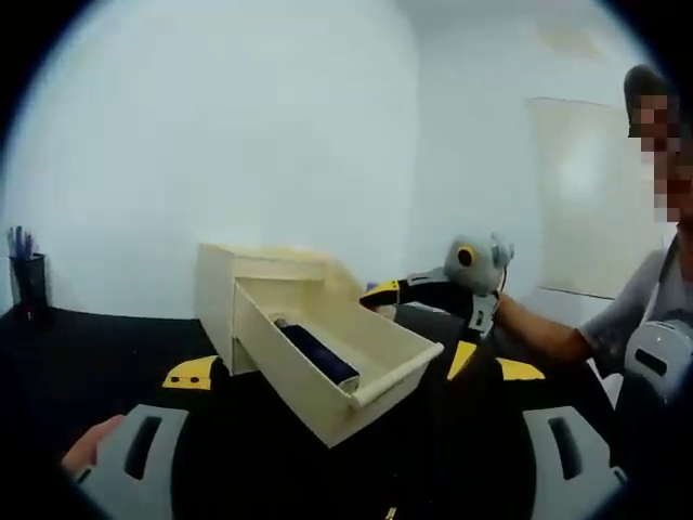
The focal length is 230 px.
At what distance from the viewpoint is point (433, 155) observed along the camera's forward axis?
85.0 centimetres

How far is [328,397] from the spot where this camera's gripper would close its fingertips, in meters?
0.031

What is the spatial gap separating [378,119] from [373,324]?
2.354 feet

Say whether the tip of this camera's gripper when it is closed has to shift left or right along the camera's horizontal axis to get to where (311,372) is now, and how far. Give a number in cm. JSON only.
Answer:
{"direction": "left", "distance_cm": 2.1}

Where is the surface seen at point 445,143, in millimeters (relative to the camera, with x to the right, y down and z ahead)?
(398, -488, 811)

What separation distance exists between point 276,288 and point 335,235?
0.365m

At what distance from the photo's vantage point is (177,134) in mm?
278

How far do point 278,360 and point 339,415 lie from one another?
6.4cm

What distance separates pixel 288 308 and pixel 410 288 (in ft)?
0.540

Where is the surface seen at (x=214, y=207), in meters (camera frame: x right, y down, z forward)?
(-0.257, -0.099, 0.371)

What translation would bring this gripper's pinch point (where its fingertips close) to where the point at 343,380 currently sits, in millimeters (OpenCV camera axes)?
(-3, 42, 34)

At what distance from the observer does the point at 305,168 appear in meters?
0.513

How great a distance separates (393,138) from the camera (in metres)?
0.765

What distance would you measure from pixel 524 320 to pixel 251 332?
35.9 cm

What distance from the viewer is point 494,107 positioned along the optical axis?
65.2 centimetres

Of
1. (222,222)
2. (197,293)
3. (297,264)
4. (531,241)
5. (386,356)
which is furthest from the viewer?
(531,241)

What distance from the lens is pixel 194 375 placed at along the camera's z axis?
2.69 inches

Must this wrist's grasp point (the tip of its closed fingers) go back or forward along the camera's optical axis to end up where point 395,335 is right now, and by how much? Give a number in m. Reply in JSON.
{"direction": "forward", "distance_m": 0.103}

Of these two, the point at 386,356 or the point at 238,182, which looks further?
the point at 238,182

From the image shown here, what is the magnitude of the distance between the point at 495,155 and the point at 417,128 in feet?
1.277

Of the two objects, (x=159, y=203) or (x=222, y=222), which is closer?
(x=159, y=203)

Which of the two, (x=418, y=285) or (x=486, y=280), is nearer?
(x=486, y=280)

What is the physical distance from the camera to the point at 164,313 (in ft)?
1.020

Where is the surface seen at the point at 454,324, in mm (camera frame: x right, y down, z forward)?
(317, 197, 630)

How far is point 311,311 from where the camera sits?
0.308 meters

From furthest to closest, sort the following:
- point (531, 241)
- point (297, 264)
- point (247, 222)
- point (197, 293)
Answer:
point (531, 241) → point (247, 222) → point (197, 293) → point (297, 264)

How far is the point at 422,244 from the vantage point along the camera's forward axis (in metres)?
0.874
